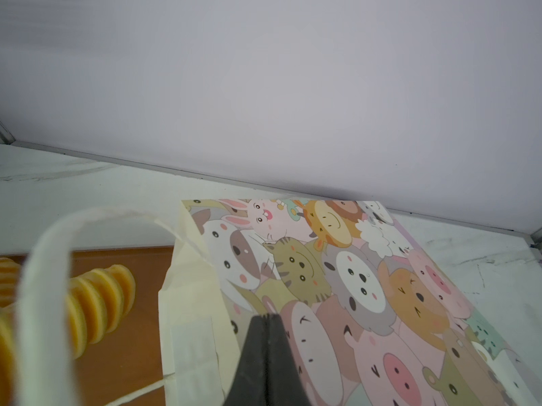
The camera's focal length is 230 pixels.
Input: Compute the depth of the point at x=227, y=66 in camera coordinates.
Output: 328 mm
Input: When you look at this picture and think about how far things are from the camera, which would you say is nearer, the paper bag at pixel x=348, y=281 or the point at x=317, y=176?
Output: the paper bag at pixel x=348, y=281
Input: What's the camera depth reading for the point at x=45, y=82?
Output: 409 mm
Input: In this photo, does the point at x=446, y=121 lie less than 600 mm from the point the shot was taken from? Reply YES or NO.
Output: YES
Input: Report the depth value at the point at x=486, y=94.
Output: 297 mm
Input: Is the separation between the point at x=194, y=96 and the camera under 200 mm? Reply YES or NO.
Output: NO
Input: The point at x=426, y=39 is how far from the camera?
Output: 267 mm
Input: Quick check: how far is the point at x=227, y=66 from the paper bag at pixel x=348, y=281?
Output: 313 mm
